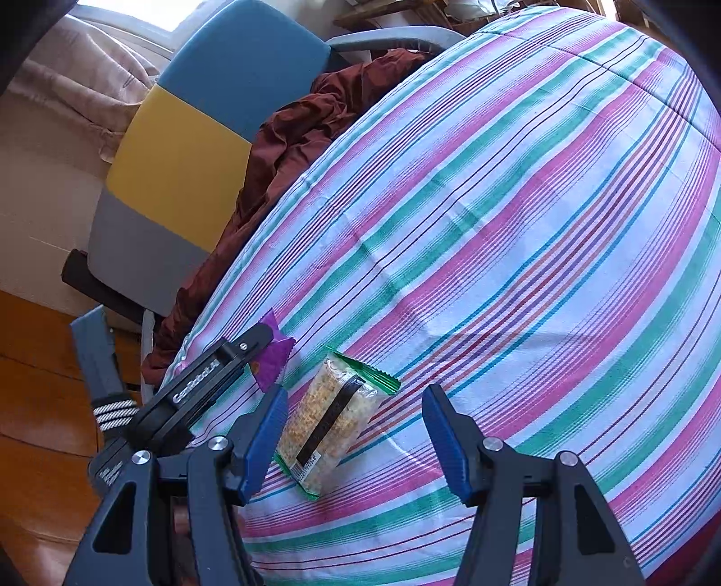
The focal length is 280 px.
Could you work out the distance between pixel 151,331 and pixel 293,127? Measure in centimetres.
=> 90.0 cm
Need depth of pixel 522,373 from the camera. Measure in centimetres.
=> 12.6 cm
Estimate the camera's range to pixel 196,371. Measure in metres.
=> 0.137 m
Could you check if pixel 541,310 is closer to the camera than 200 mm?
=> yes
